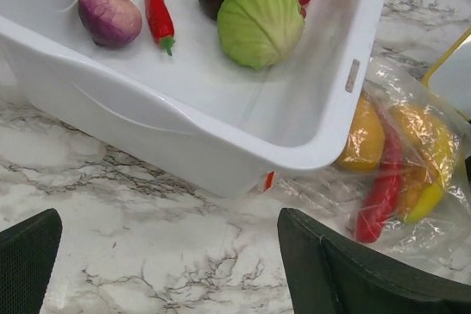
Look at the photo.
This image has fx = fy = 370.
> In the picture, if the onion at (109, 12) slid a little to the right, would the sideways gap between the onion at (109, 12) and the green cabbage at (260, 22) widen?
No.
> To slide the onion at (109, 12) away from the green cabbage at (260, 22), which way should I push it, right or left, from the camera's view?
Left.
